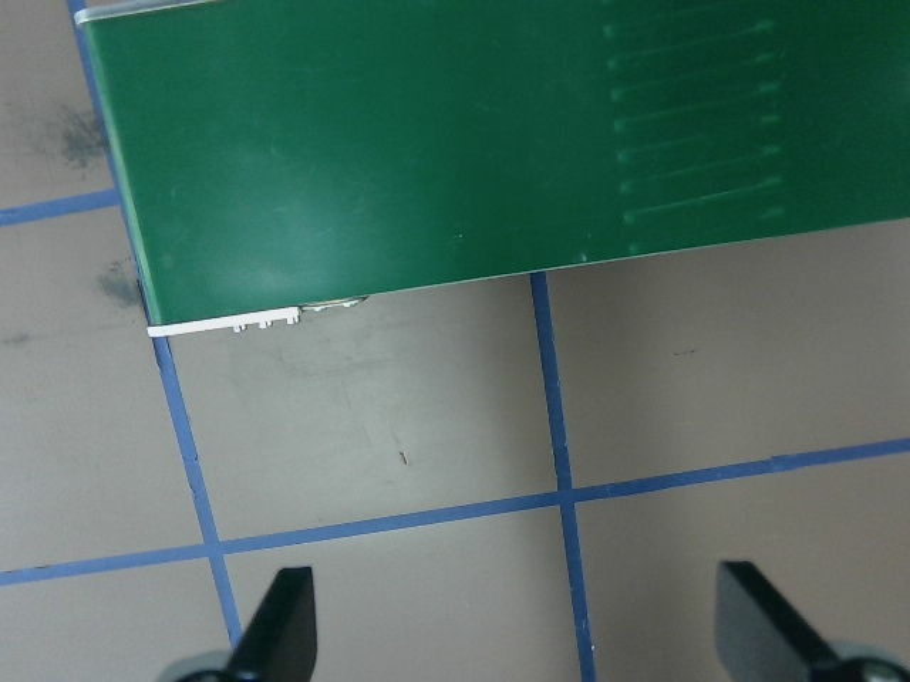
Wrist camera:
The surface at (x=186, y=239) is 7.1 cm above the table.
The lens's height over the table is 40.9 cm.
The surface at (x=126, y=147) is 7.1 cm above the table.
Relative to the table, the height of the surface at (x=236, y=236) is 7.1 cm.
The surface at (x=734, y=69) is 7.1 cm above the table.
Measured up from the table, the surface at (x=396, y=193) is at 7.1 cm.
